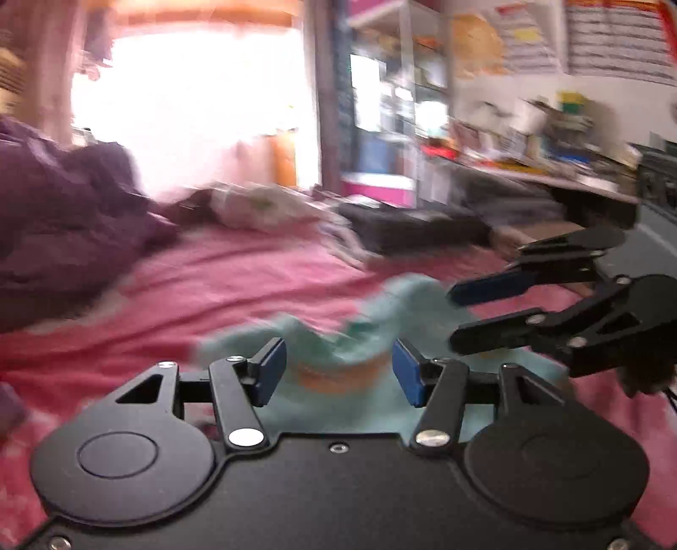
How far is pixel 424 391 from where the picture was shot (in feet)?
0.33

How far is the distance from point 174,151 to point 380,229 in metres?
3.17

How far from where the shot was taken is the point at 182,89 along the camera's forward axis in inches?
101.58

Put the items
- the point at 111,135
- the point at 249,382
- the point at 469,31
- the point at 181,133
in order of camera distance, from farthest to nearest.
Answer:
the point at 181,133 > the point at 111,135 > the point at 469,31 > the point at 249,382

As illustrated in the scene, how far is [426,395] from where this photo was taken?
0.10 m

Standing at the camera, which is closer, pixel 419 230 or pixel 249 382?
pixel 249 382

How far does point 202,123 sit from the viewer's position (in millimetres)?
2845

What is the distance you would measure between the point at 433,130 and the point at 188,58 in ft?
8.73

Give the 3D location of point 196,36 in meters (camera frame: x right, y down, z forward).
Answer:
(-1.539, -2.540, 2.411)

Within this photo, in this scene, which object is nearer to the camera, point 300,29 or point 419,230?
point 419,230

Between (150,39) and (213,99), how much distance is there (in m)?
1.07

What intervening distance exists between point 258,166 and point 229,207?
2903 millimetres

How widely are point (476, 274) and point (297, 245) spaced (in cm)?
32.4

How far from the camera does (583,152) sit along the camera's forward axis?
3.449 feet

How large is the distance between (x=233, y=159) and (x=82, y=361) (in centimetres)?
333.4

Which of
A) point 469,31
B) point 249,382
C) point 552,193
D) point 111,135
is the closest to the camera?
point 249,382

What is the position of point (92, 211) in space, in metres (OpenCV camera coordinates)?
(-0.448, -0.110, 0.431)

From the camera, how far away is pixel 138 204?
1.721ft

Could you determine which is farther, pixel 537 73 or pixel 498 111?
pixel 498 111

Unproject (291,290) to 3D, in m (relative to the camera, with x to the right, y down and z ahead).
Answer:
(-0.060, 0.021, 0.383)

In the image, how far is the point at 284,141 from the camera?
3.12 meters

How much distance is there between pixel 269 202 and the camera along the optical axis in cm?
71.0

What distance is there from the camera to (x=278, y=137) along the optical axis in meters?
3.20
